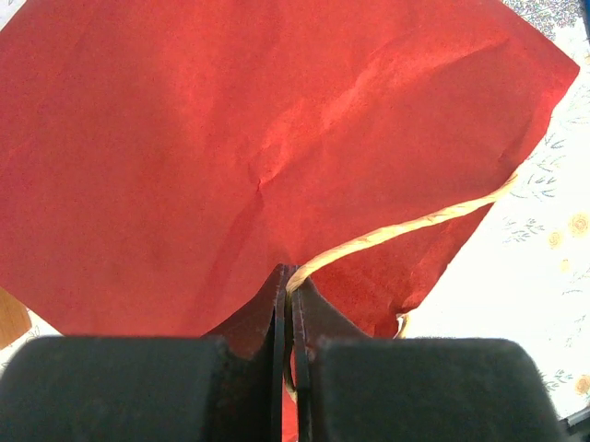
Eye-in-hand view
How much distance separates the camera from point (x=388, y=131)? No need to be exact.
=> 0.16 m
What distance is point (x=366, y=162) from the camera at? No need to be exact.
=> 0.16 m
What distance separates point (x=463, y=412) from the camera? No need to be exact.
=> 0.03 m
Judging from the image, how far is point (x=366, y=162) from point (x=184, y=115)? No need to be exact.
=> 0.08 m
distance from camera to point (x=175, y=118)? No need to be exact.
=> 0.16 m
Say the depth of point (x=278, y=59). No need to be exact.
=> 0.16 m
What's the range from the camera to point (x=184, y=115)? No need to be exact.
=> 0.16 m
